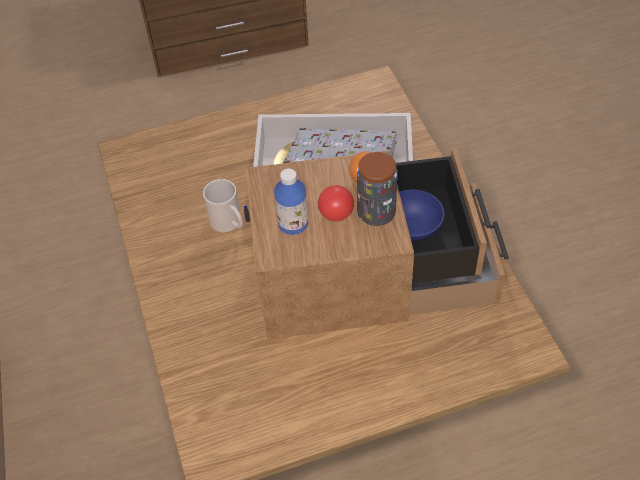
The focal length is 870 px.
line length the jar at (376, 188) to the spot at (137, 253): 0.67 m
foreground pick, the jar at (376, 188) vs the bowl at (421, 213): the jar
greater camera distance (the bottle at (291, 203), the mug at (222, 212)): the mug
